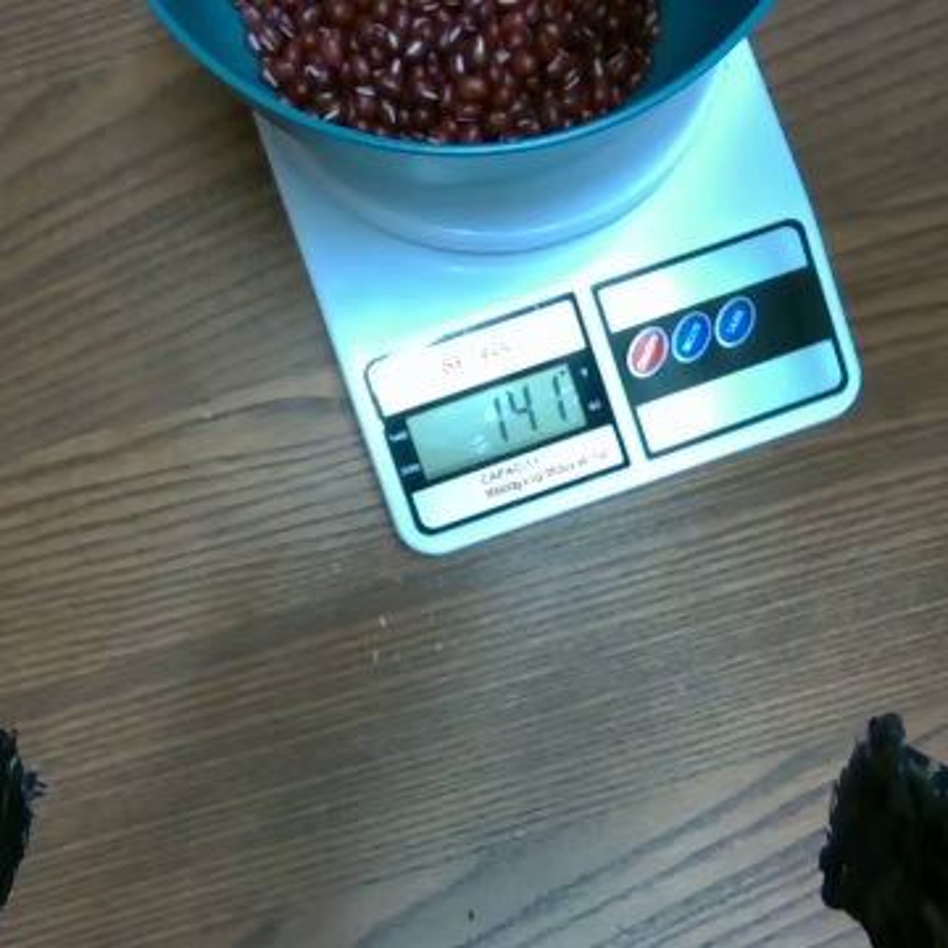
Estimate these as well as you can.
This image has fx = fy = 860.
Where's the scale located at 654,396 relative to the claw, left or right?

right

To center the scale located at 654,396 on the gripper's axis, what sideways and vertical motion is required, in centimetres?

6 cm to the right / 2 cm down

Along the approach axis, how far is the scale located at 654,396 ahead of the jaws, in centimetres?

18 cm

